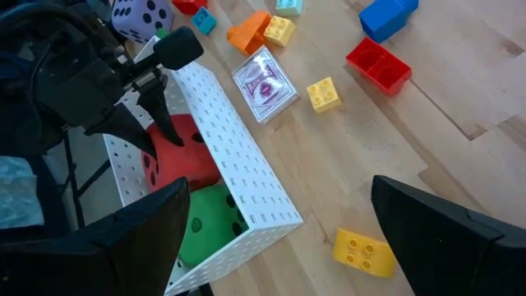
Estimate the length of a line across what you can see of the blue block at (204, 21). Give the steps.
Actual span ~ 3.6 cm
Opposite edges: (196, 14), (211, 28)
Apparent span = sqrt((211 - 196)**2 + (28 - 14)**2) = 21 px
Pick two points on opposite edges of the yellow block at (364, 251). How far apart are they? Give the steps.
Actual span ~ 3.3 cm
Opposite edges: (359, 269), (369, 237)
Apparent span = sqrt((369 - 359)**2 + (269 - 237)**2) = 34 px
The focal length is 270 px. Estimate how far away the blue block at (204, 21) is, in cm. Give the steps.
Depth = focal length * actual span / apparent span = 270 * 3.6 / 21 = 46.3 cm
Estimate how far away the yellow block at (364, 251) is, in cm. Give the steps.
Depth = focal length * actual span / apparent span = 270 * 3.3 / 34 = 26.2 cm
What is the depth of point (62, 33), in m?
0.21
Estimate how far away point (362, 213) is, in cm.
29.6
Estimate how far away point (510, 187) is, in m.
0.24
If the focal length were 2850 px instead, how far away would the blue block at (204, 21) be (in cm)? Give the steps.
Depth = focal length * actual span / apparent span = 2850 * 3.6 / 21 = 488.6 cm
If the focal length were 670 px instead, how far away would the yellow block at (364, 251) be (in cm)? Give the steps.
Depth = focal length * actual span / apparent span = 670 * 3.3 / 34 = 65.0 cm
